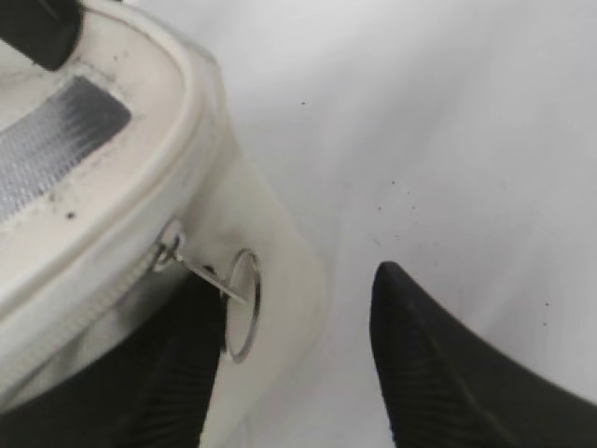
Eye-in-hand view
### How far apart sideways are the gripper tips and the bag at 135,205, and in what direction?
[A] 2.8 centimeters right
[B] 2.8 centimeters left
B

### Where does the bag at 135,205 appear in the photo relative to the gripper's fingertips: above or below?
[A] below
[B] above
B

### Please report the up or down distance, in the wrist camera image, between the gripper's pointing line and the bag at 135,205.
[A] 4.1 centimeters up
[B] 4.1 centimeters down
A

